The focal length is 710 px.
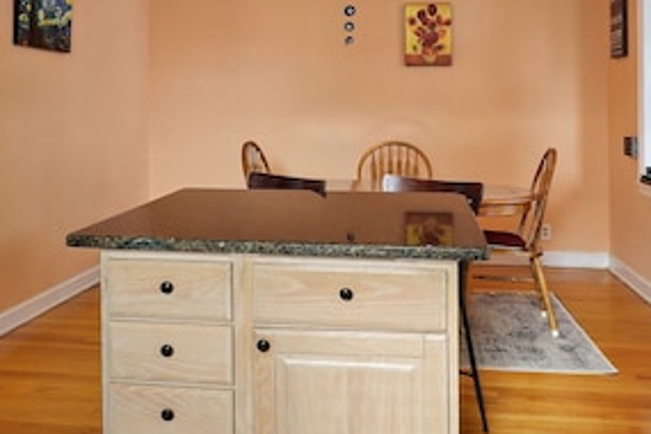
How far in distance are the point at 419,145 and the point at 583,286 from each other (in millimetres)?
1413

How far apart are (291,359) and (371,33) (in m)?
3.54

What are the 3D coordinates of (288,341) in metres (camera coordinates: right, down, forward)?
(-0.09, 0.28, 1.72)

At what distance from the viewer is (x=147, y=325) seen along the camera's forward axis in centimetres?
176

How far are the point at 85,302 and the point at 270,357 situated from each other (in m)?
2.66

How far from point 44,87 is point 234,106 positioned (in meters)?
1.64

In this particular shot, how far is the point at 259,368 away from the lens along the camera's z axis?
68.4 inches

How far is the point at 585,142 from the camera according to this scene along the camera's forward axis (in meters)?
4.76

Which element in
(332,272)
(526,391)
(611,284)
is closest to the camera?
(332,272)

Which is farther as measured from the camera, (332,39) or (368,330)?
(332,39)

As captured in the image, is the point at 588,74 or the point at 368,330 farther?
the point at 588,74

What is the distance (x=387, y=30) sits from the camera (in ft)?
15.9

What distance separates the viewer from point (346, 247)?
1604 mm

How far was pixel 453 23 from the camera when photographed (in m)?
4.75

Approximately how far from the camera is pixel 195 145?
5193mm

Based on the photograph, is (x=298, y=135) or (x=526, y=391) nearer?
(x=526, y=391)

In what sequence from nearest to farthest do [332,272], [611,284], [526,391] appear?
[332,272] < [526,391] < [611,284]

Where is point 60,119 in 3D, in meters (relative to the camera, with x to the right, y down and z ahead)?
(-1.47, -0.55, 3.88)

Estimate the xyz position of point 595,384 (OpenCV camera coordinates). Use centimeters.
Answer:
(109, 66, 297)

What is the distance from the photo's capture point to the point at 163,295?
175 centimetres

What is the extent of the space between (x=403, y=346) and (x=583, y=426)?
4.17 ft

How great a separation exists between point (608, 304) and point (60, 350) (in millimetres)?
2891

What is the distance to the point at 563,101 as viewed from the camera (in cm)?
476
